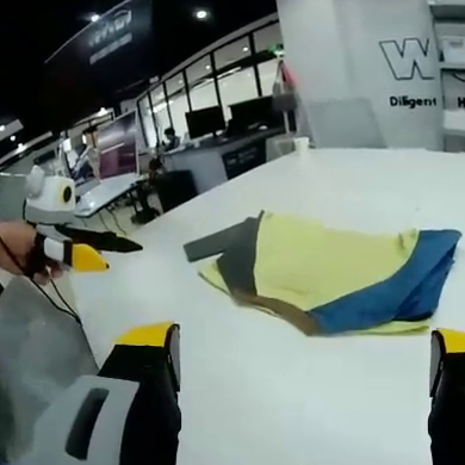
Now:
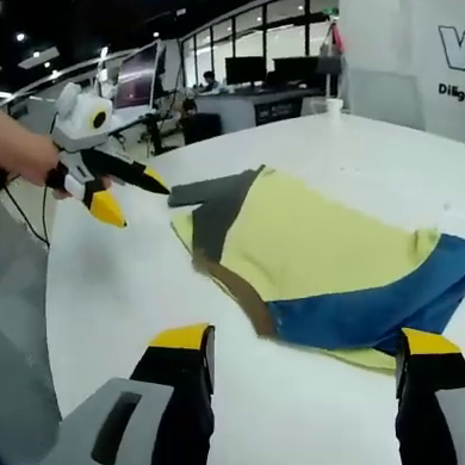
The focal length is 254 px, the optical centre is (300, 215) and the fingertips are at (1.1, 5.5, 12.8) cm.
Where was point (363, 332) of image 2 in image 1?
[383, 311]
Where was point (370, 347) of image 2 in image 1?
[390, 320]
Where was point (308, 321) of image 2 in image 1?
[342, 315]
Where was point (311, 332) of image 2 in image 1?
[347, 322]
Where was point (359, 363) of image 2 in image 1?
[387, 331]
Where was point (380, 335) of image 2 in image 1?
[395, 310]
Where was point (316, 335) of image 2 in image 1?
[351, 323]
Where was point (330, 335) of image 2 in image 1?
[361, 320]
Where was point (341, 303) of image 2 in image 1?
[361, 297]
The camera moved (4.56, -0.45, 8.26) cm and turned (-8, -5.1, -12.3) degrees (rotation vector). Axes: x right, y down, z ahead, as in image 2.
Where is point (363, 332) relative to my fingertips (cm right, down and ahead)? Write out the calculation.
Same point in image 1: (383, 311)
Lens distortion: large, but it mostly cancels out here
Without the rotation = (383, 311) rotated by (8, 5.1, 12.3) degrees = (386, 292)
Disparity in y = 292 - 332 = -40 px
Pixels from centre = 292 - 215 = 77 px
Depth = (focal length × move down - pixels from centre × move ahead) / disparity = (254 × (-0.45) - 77 × 8.26) / (-40) = (-114.3 - 636.02) / (-40) = -750.32 / (-40) = 18.8 cm
Right of the camera ≈ 5.2 cm
Down from the camera ≈ 9.6 cm
From the fingertips = (right, down, depth) - fingertips = (5.2, 9.6, 18.8) - (1.1, 5.5, 12.8) = (4.1, 4.1, 6.0) cm
If I closed now, would that point be between the fingertips? no
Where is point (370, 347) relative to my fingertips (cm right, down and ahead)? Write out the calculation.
Same point in image 1: (390, 320)
Lens distortion: large, but it mostly cancels out here
Without the rotation = (390, 320) rotated by (8, 5.1, 12.3) degrees = (390, 302)
Disparity in y = 302 - 347 = -45 px
Pixels from centre = 302 - 215 = 87 px
Depth = (focal length × move down - pixels from centre × move ahead) / disparity = (254 × (-0.45) - 87 × 8.26) / (-45) = (-114.3 - 718.62) / (-45) = -832.92 / (-45) = 18.5 cm
Right of the camera ≈ 5.8 cm
Down from the camera ≈ 11.0 cm
From the fingertips = (right, down, depth) - fingertips = (5.8, 11.0, 18.5) - (1.1, 5.5, 12.8) = (4.7, 5.5, 5.7) cm
If I closed now, would that point be between the fingertips? no
